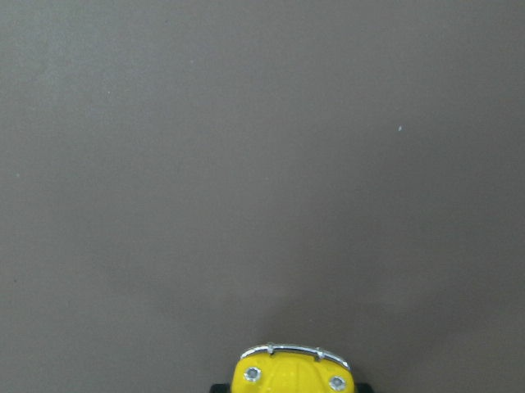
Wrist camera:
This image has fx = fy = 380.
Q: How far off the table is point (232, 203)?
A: About 0.0 cm
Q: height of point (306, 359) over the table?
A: About 1.8 cm
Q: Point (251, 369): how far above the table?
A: About 2.4 cm
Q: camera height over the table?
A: About 17.3 cm
